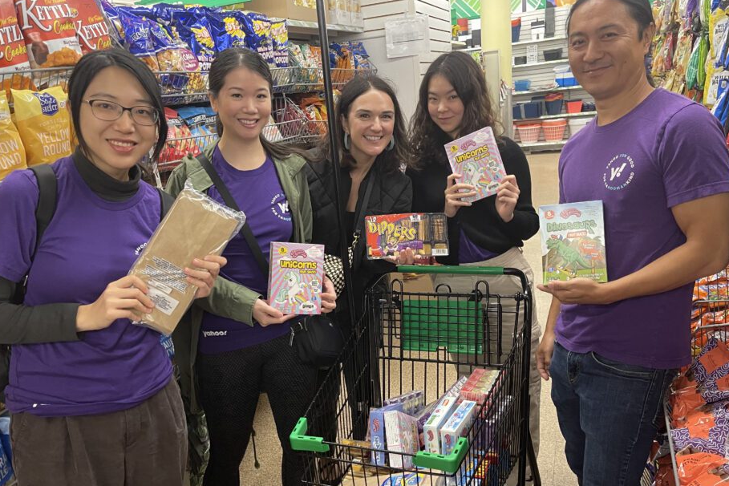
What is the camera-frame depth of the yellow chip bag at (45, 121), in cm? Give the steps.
Edge pixels: (38, 90), (48, 163)
Physical span parallel to the image plane ≈ 25.3 cm
Span in the image = √((48 - 38)² + (163 - 90)²) = 74 px
Focal length ≈ 620 px
Distance = focal length · physical span / span in the image = 620 · 25.3 / 74 = 212.0 cm
